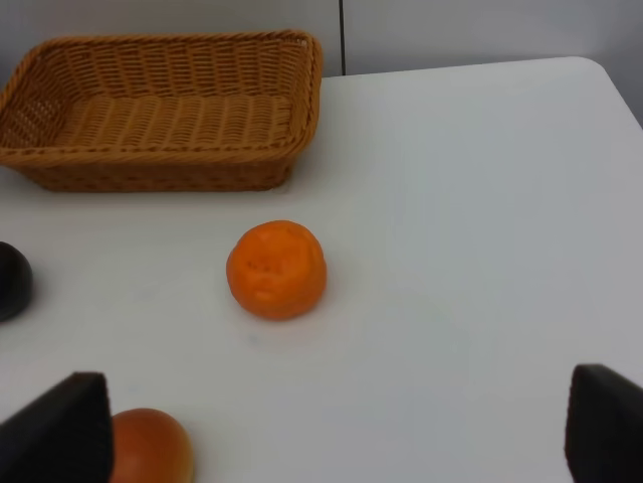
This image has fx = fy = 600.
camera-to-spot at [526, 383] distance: 39.9 centimetres.
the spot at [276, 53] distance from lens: 61.9 centimetres.
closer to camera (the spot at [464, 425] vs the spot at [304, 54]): The spot at [464, 425].
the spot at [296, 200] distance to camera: 53.9 centimetres.
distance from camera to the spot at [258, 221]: 52.5 centimetres.
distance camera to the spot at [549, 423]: 38.0 centimetres.
